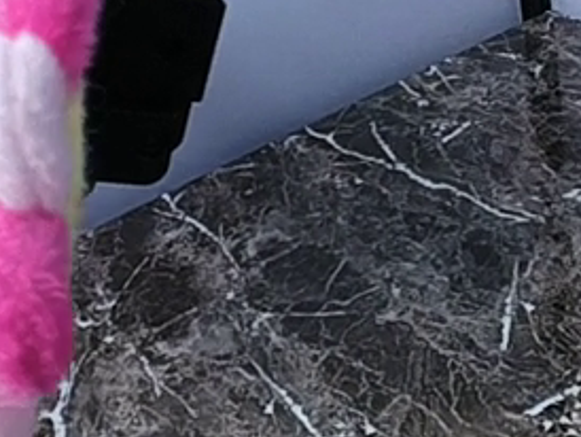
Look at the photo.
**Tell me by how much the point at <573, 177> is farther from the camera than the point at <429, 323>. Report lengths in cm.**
I'd say 8 centimeters.

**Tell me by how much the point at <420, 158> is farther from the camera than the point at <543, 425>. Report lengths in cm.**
I'd say 25 centimeters.

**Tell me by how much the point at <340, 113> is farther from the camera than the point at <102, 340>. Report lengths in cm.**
I'd say 19 centimeters.

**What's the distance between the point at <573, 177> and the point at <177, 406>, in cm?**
It's about 36 centimeters.

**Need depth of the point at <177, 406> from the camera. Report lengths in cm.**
50 centimeters or so.

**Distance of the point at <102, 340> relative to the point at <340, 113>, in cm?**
The distance is about 35 centimeters.

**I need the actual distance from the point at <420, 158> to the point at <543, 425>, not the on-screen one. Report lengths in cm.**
31 centimeters or so.

